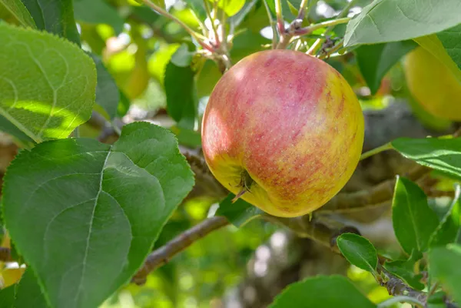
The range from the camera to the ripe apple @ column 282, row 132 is 305 mm.
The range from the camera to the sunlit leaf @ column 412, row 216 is 374 mm.
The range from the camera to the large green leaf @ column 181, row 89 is 451 mm.
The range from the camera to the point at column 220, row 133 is 317 mm.
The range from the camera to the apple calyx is 336 mm.
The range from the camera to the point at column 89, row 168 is 306 mm.
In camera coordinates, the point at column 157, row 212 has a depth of 277 mm.
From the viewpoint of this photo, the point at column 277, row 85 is 311 mm away.
